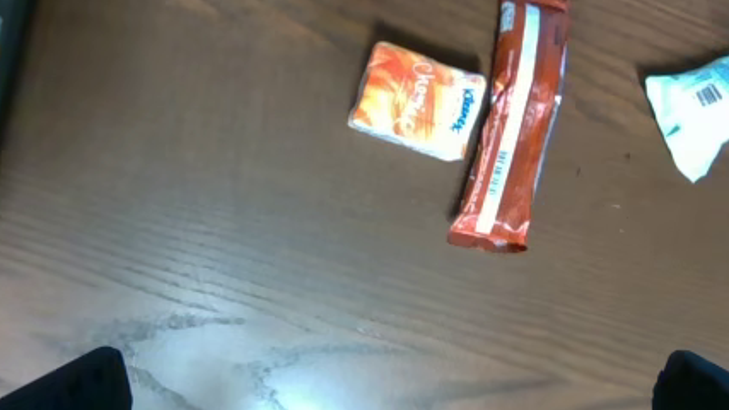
Compared with the fingertips, the orange packet at pixel (492, 221) sits off to the side by 0.065 m right.
From where the picture was taken, the orange packet at pixel (492, 221) is about 0.349 m away.
